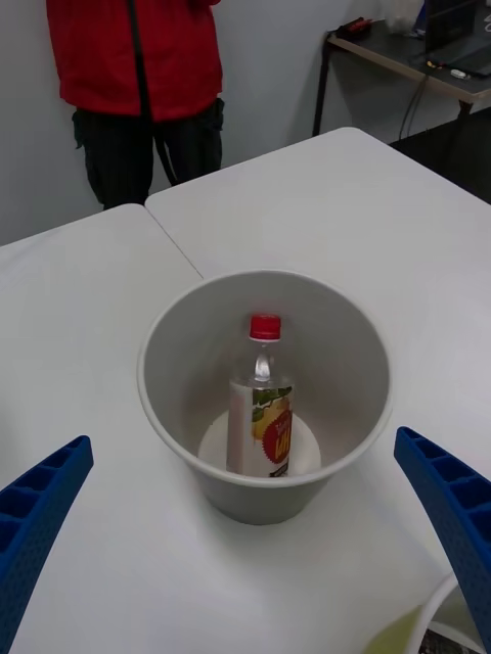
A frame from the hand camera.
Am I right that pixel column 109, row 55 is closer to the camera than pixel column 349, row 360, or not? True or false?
false
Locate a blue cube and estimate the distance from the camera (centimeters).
The camera can't see the blue cube from here.
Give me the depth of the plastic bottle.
The plastic bottle lies at roughly 39.2 cm from the camera.
